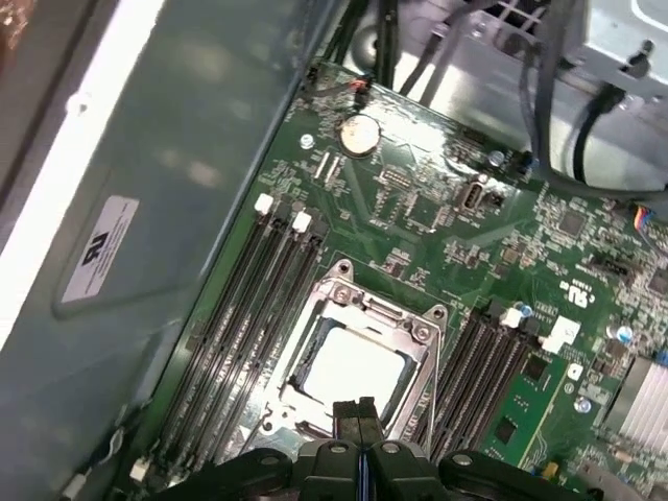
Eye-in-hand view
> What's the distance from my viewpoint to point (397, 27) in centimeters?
It's about 22.6cm away.
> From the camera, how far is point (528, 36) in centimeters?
I'd estimate 22.5cm.
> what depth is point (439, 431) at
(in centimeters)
21.8cm or so.
